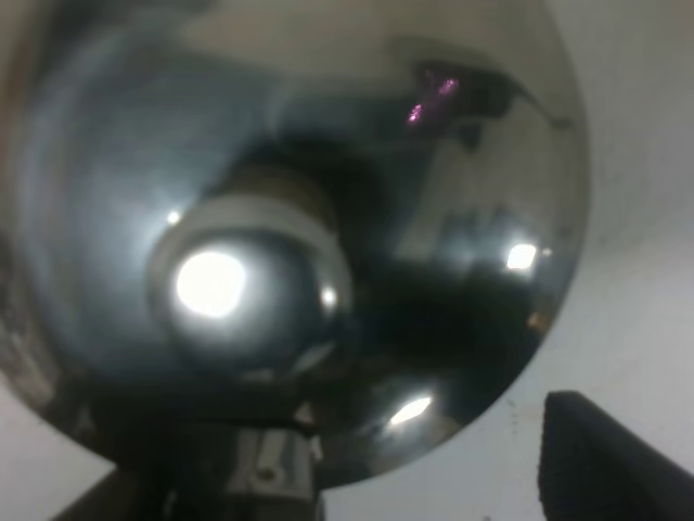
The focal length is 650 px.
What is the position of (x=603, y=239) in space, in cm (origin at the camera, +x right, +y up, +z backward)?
(6.6, 0.7, -16.8)

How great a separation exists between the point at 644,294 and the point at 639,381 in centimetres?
2.5

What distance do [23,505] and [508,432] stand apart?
136mm

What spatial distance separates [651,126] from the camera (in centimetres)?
16.0

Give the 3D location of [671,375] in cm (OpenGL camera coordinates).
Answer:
(8.8, -3.0, -17.9)

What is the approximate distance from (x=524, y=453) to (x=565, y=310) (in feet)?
0.140

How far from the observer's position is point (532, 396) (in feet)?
0.587

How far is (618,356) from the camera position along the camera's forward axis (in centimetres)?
17.7

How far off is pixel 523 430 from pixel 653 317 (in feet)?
0.150

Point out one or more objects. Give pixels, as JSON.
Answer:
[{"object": "handle bracket", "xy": [265, 472]}]

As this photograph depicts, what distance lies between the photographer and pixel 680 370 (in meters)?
0.178

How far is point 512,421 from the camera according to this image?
0.593 ft

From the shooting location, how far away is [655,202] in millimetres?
166

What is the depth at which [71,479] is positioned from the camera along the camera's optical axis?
7.14 inches

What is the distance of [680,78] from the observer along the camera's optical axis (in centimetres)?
15.8
